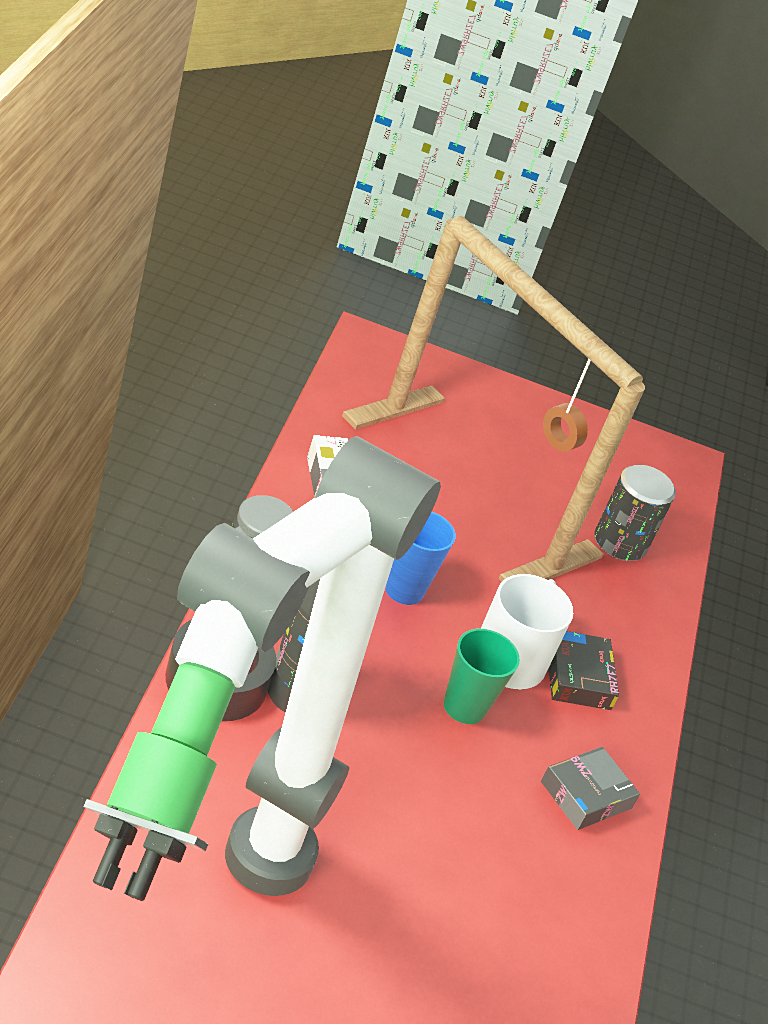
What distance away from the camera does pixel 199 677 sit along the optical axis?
47.68 inches

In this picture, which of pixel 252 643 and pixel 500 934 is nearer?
pixel 252 643

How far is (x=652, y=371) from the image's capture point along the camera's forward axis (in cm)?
393.0

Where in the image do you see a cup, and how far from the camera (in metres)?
(421, 561), 1.964 metres

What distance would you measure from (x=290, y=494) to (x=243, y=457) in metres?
1.223

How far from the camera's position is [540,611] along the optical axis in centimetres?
199.5

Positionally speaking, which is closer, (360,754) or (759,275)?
(360,754)

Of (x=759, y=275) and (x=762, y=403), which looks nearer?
(x=762, y=403)

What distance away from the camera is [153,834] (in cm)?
118.0

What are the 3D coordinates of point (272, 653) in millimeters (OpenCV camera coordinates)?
(-122, 155, 1841)

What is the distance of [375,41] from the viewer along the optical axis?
4.746m

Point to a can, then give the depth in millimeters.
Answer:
[634,512], 2132 millimeters

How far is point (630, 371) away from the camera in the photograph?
1.937m

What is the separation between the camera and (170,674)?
181.7cm

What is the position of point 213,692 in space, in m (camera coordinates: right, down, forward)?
(-0.123, 0.130, 1.211)

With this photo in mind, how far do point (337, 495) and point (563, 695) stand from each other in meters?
0.767

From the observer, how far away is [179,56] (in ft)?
7.326

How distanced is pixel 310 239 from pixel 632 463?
1793 millimetres

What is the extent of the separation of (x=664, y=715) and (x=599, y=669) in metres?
0.098
